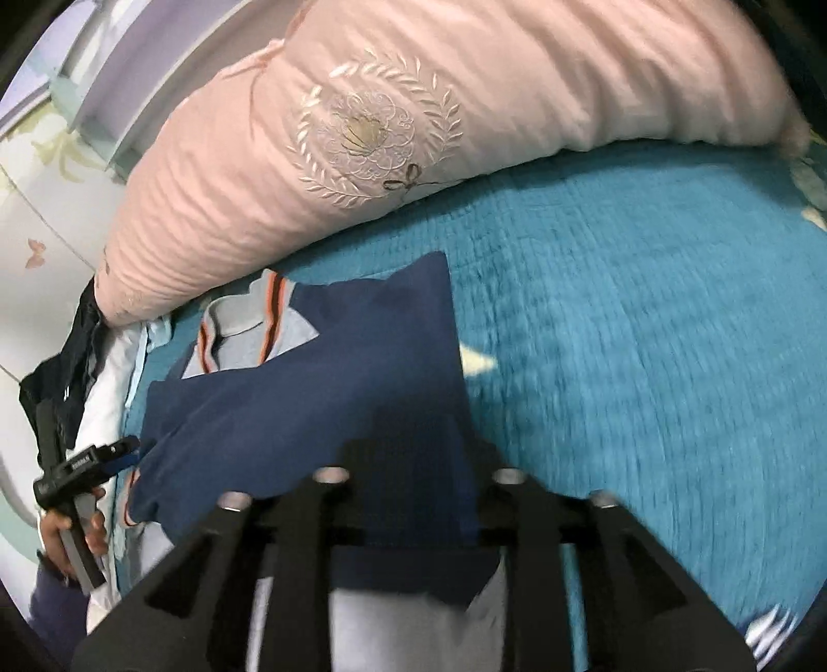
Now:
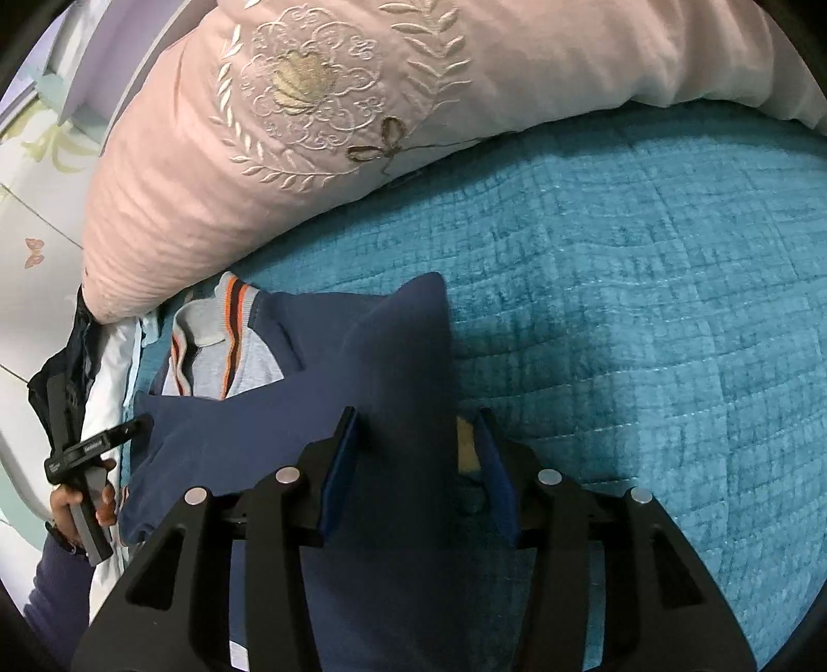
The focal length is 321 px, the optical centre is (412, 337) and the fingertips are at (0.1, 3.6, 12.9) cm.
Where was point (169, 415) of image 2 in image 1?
[197, 391]
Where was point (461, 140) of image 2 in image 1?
[452, 180]
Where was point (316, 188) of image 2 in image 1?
[357, 206]
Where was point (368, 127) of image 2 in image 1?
[400, 168]
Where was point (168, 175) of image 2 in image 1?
[238, 184]
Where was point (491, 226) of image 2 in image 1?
[471, 234]
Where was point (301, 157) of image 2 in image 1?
[351, 183]
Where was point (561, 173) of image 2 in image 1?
[515, 200]
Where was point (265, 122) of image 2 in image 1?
[331, 157]
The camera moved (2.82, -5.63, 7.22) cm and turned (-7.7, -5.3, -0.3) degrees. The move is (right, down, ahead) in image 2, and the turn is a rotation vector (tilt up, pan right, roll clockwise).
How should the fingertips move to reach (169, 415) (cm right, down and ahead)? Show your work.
Same point in image 1: (197, 391)
Lens distortion: too large to triangulate
Depth ≈ 23.4 cm
Right of the camera ≈ -23.2 cm
Down from the camera ≈ 7.4 cm
From the fingertips = (right, down, depth) - fingertips = (-23.2, 7.4, 23.4) - (0.1, 3.6, 12.9) = (-23.3, 3.8, 10.5) cm
If I closed now, would that point be between the fingertips? no
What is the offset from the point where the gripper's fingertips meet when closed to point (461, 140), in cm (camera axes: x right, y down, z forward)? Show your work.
Same point in image 1: (452, 180)
Lens distortion: noticeable, but triangulation still works here
Without the rotation = (452, 180) rotated by (7.7, 5.3, 0.3) degrees = (488, 119)
Parallax in x = 488 - 461 = 27 px
Pixels from centre = 488 - 412 = 76 px
Depth = (focal length * move right - pixels from centre * move ahead) / parallax = (321 * 2.82 - 76 * 7.22) / 27 = (905.22 - 548.72) / 27 = 356.5 / 27 = 13.2 cm
Right of the camera ≈ 2.4 cm
Down from the camera ≈ -9.5 cm
From the fingertips = (right, down, depth) - fingertips = (2.4, -9.5, 13.2) - (0.1, 3.6, 12.9) = (2.3, -13.1, 0.3) cm
If I closed now, would that point be between the fingertips? no
